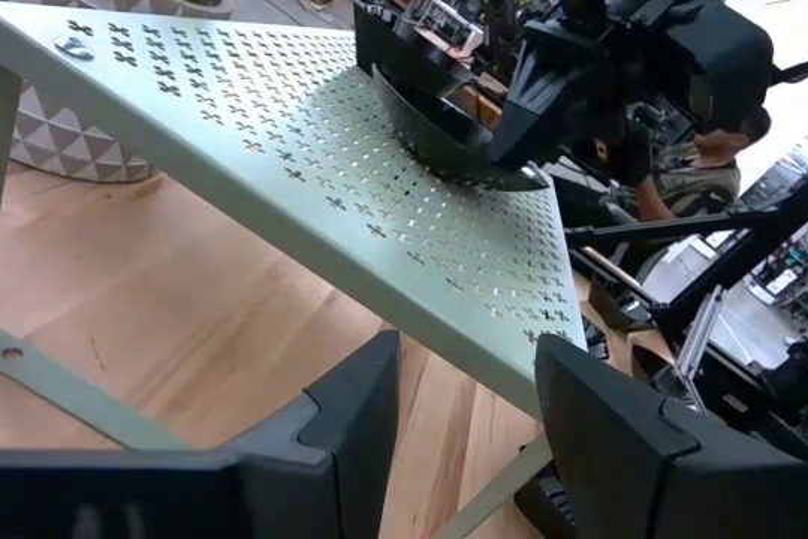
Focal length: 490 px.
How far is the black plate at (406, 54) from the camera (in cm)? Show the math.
Actual span ≈ 6.4 cm
Edges: (355, 26), (449, 92)
Apparent span = sqrt((449 - 355)^2 + (92 - 26)^2) = 115 px
Depth = focal length * actual span / apparent span = 490 * 6.4 / 115 = 27.3 cm
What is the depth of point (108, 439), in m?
0.205
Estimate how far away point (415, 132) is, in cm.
23.4
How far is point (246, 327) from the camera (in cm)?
29.8
